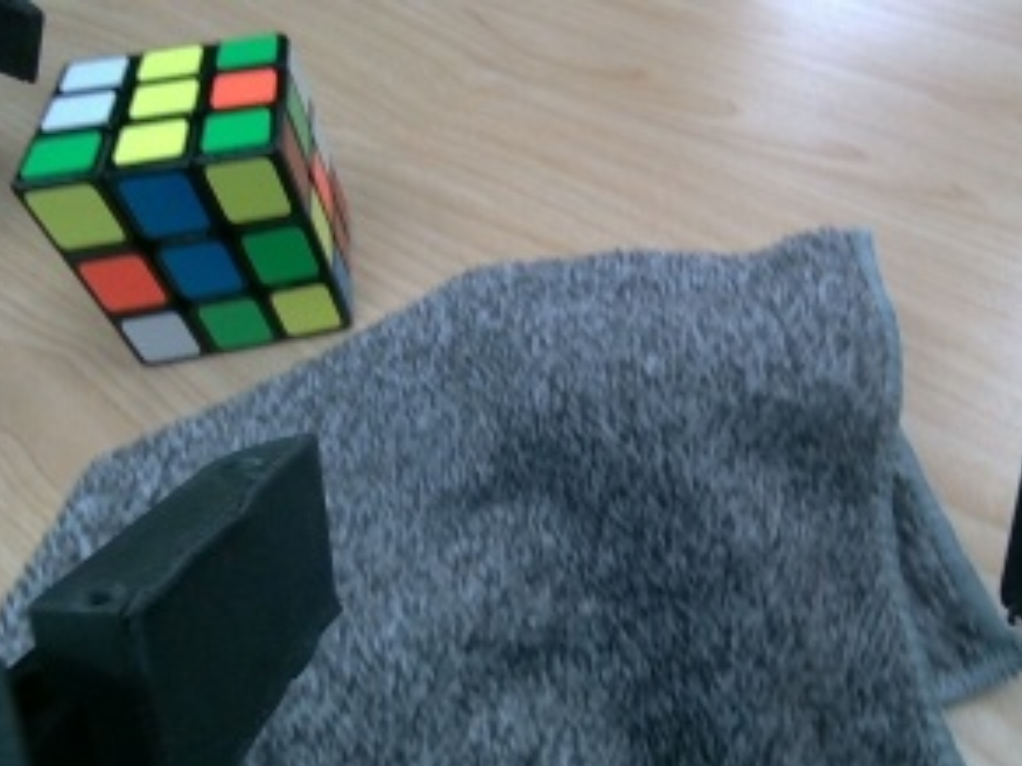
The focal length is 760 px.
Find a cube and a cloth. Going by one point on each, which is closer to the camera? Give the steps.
Cube: at (187, 194), depth ≈ 16.6 cm
Cloth: at (617, 526), depth ≈ 14.0 cm
Comparison: 14.0 < 16.6
Answer: cloth
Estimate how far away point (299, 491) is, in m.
0.084
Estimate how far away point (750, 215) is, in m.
0.235
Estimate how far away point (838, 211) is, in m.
0.235
